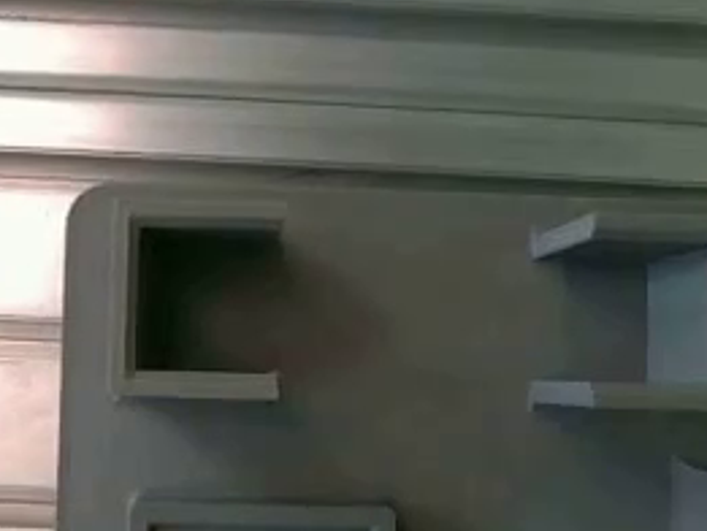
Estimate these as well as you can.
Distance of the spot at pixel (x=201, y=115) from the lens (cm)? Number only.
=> 25.6
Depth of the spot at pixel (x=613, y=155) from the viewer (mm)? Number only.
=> 268
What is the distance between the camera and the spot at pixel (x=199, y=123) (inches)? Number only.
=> 10.1
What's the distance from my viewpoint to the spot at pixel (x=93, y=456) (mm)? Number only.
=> 238
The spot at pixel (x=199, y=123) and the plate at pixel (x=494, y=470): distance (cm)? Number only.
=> 10.6
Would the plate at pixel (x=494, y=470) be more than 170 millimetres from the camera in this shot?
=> yes
